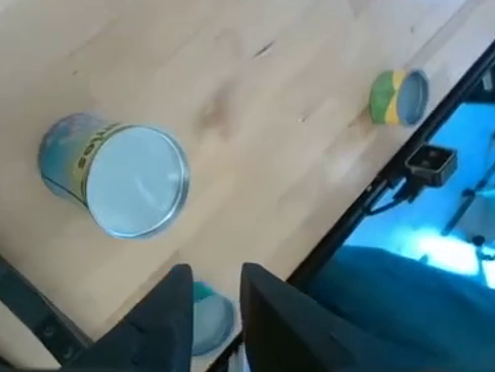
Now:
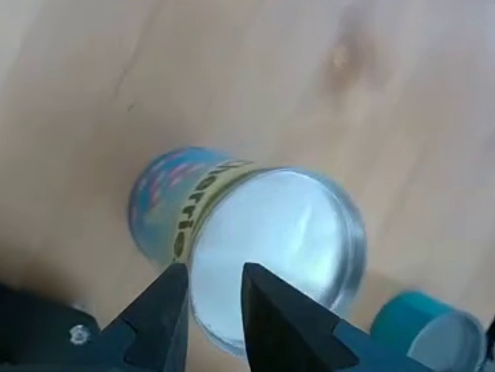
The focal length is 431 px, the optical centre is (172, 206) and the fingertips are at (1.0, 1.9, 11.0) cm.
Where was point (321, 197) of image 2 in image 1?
[168, 150]
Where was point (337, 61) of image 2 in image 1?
[207, 111]
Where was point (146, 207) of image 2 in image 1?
[62, 135]
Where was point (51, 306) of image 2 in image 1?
out of view
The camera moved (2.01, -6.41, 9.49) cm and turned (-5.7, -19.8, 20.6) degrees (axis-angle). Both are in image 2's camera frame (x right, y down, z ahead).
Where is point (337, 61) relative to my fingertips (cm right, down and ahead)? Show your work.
In image 1: (207, 111)
Lens distortion: small
Corrected for the turn = (207, 111) rotated by (5.7, 19.8, -20.6) degrees = (318, 20)
Parallax in y = 20 - 61 = -41 px
Pixels from centre = 20 - 206 = -186 px
Depth = (focal length * move down - pixels from centre * move ahead) / parallax = (431 * (-6.41) - (-186) * 9.49) / (-41) = (-2762.71 - (-1765.14)) / (-41) = -997.57 / (-41) = 24.3 cm
Right of the camera = (x - centre x) * depth / focal length = (337 - 172) * 24.3 / 431 = 9.3 cm
Down from the camera = (y - centre y) * depth / focal length = (61 - 206) * 24.3 / 431 = -8.2 cm
From the fingertips = (right, down, depth) - fingertips = (9.3, -8.2, 24.3) - (1.0, 1.9, 11.0) = (8.3, -10.1, 13.3) cm
Between the fingers? no
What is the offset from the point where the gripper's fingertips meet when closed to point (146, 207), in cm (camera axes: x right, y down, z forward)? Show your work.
In image 1: (62, 135)
Lens distortion: small
Corrected for the turn = (62, 135) rotated by (5.7, 19.8, -20.6) degrees = (185, 111)
Parallax in y = 111 - 207 = -96 px
Pixels from centre = 111 - 206 = -95 px
Depth = (focal length * move down - pixels from centre * move ahead) / parallax = (431 * (-6.41) - (-95) * 9.49) / (-96) = (-2762.71 - (-901.55)) / (-96) = -1861.16 / (-96) = 19.4 cm
Right of the camera = (x - centre x) * depth / focal length = (146 - 172) * 19.4 / 431 = -1.2 cm
Down from the camera = (y - centre y) * depth / focal length = (207 - 206) * 19.4 / 431 = 0.0 cm
From the fingertips = (right, down, depth) - fingertips = (-1.2, 0.0, 19.4) - (1.0, 1.9, 11.0) = (-2.2, -1.9, 8.4) cm
Between the fingers? no
